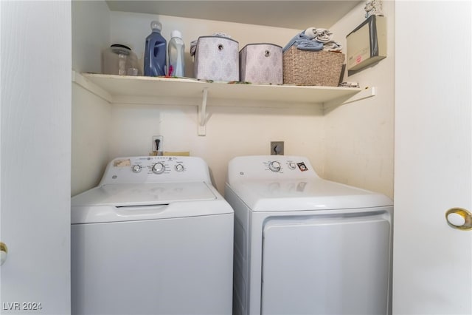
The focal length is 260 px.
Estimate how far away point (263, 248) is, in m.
1.091
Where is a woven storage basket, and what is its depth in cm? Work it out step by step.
Position in the image: (312, 67)
Opposite edges: (283, 66), (341, 69)
Size in the image = sqrt((341 - 283)**2 + (69 - 66)**2) = 58 px
Real size ~ 34.8 cm
Depth = focal length * real size / size in the image = 260 * 34.8 / 58 = 156.0 cm
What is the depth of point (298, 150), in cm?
195.3
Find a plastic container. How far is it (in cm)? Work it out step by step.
Position in the image: (155, 52)
Opposite edges: (154, 76), (156, 21)
Size in the image = sqrt((156 - 154)**2 + (76 - 21)**2) = 55 px
Real size ~ 32.1 cm
Depth = focal length * real size / size in the image = 260 * 32.1 / 55 = 151.7 cm
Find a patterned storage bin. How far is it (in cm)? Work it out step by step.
Position in the image: (217, 59)
Opposite edges: (198, 41), (237, 80)
Size in the image = sqrt((237 - 198)**2 + (80 - 41)**2) = 55 px
Real size ~ 31.2 cm
Depth = focal length * real size / size in the image = 260 * 31.2 / 55 = 147.5 cm
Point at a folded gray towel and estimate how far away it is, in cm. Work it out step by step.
Position in the image: (304, 43)
Opposite edges: (288, 42), (322, 44)
Size in the image = sqrt((322 - 288)**2 + (44 - 42)**2) = 34 px
Real size ~ 19.8 cm
Depth = focal length * real size / size in the image = 260 * 19.8 / 34 = 151.4 cm
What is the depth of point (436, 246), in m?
0.946
